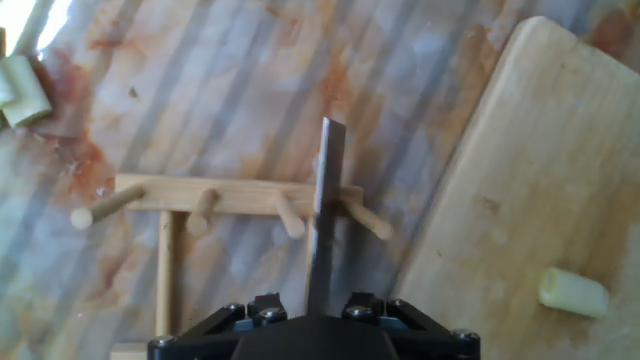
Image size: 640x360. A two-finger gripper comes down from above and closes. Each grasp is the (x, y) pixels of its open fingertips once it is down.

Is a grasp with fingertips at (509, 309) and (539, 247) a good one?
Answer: No

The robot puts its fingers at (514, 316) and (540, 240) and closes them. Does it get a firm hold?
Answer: No

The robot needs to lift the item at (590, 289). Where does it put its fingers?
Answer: [[556, 321], [577, 257]]

